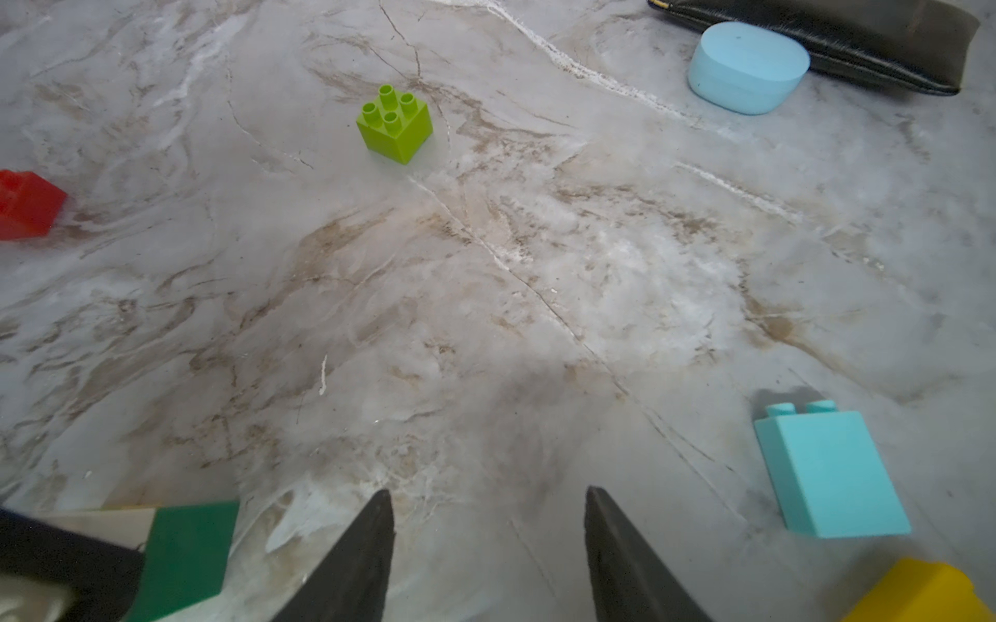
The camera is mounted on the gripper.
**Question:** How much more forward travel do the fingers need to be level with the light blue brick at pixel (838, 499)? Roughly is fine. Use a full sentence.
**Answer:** The gripper's remaining advance to be level with the light blue brick at pixel (838, 499) is 2cm.

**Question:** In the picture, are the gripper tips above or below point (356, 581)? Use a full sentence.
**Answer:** In the picture, the gripper tips are above point (356, 581).

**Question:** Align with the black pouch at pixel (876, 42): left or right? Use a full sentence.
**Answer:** The black pouch at pixel (876, 42) is positioned to the gripper's right.

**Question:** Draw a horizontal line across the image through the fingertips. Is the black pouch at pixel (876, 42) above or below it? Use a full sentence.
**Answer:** In the image, the black pouch at pixel (876, 42) is above the fingertips.

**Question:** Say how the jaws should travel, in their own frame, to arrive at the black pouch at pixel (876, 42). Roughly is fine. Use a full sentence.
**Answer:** The hand-frame displacement from the fingertips to the black pouch at pixel (876, 42) is 21cm to the right, 13cm up and 18cm forward.

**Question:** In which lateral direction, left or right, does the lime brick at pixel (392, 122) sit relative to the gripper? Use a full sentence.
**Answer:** With respect to the fingers, the lime brick at pixel (392, 122) is located on the left.

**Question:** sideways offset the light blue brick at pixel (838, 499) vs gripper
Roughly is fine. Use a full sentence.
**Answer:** Taken left-right from the claw, the light blue brick at pixel (838, 499) is located 12cm to the right.

